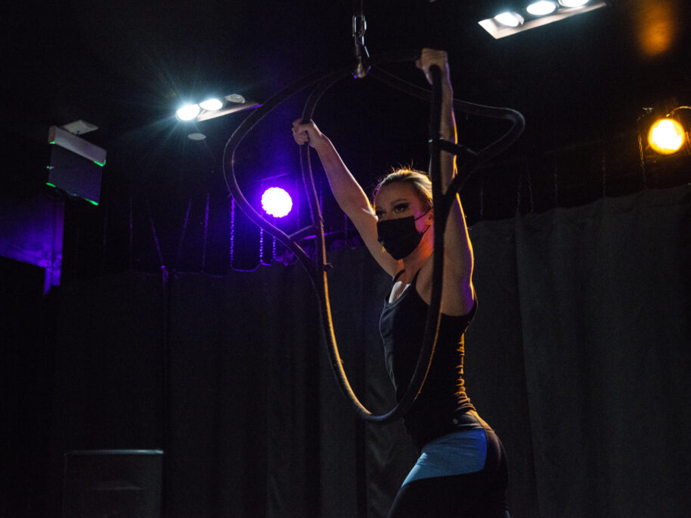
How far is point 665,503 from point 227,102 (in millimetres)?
3368

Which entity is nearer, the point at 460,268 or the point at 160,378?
the point at 460,268

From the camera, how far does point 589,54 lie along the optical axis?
3450 millimetres

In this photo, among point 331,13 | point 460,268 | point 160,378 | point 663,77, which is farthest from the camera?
point 160,378

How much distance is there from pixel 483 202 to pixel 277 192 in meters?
1.58

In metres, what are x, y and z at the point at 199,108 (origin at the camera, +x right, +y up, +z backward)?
(-0.95, 0.98, -4.11)

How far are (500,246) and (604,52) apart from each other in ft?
4.07

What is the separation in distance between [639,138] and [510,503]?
228cm

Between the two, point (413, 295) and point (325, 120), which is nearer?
point (413, 295)

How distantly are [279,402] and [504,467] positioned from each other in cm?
298

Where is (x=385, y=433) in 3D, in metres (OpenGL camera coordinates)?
(0.26, -1.12, -4.03)

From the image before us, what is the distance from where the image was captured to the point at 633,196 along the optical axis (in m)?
3.53

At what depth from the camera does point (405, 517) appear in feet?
5.43

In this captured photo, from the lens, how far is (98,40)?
3.35 meters

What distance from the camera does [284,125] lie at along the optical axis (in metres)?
4.39

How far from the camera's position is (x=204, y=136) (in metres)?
4.50

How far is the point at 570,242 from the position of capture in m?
3.67

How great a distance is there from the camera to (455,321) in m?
1.77

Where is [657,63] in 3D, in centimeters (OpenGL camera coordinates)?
(178, 112, -355)

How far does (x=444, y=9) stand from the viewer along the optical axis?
304 centimetres

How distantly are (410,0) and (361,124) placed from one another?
1.38 metres

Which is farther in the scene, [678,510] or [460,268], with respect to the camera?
[678,510]

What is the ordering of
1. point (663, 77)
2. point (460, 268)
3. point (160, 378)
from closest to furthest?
point (460, 268) → point (663, 77) → point (160, 378)
